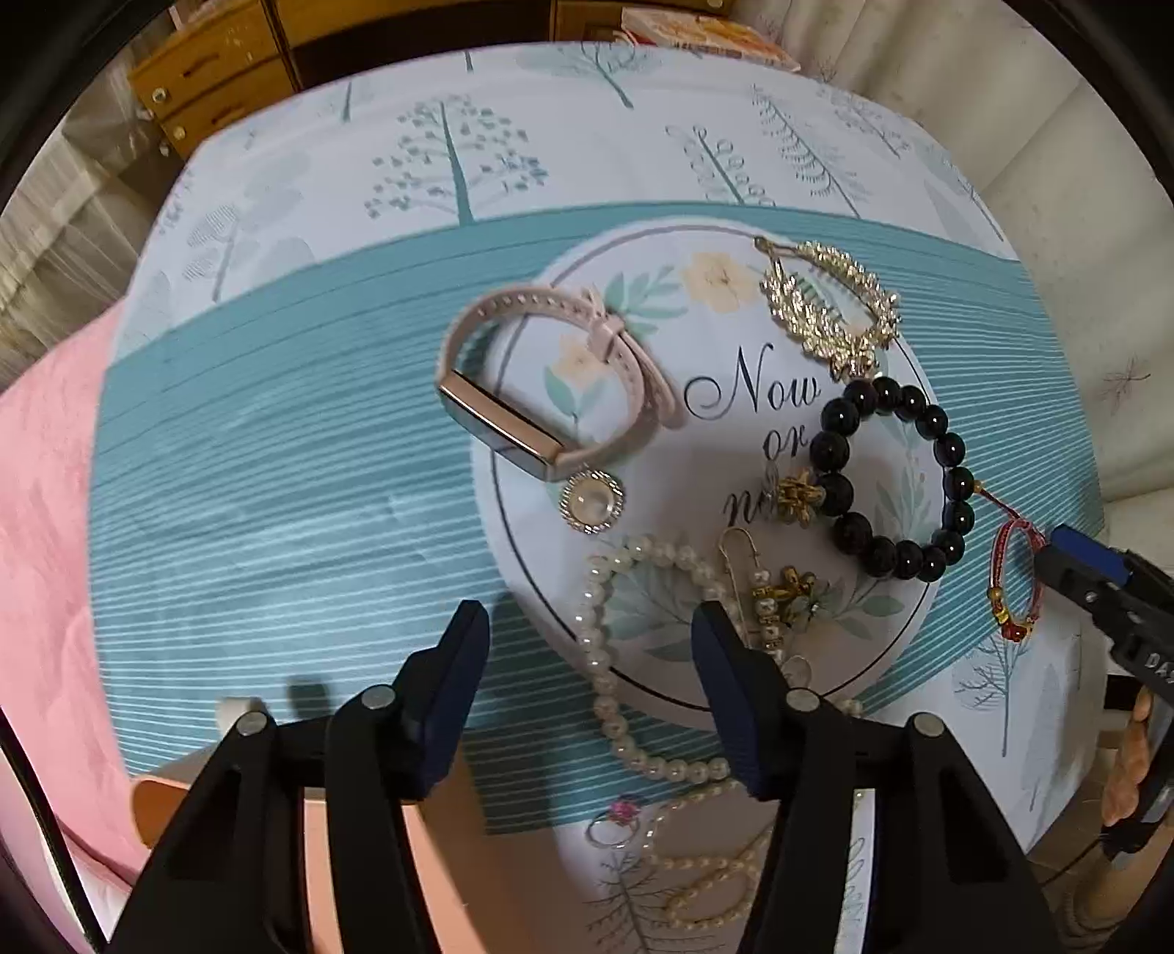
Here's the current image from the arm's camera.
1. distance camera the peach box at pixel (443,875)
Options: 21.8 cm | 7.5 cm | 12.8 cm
7.5 cm
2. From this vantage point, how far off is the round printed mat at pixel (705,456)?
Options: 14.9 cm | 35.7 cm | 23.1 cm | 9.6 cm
14.9 cm
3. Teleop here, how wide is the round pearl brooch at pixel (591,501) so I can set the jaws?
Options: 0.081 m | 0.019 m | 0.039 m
0.019 m
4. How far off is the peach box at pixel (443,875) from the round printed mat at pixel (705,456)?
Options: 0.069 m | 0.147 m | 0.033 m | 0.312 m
0.147 m
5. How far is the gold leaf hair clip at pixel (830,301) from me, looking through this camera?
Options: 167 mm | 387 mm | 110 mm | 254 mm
167 mm
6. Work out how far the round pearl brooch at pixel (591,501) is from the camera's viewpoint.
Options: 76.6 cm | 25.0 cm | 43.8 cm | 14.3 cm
14.3 cm
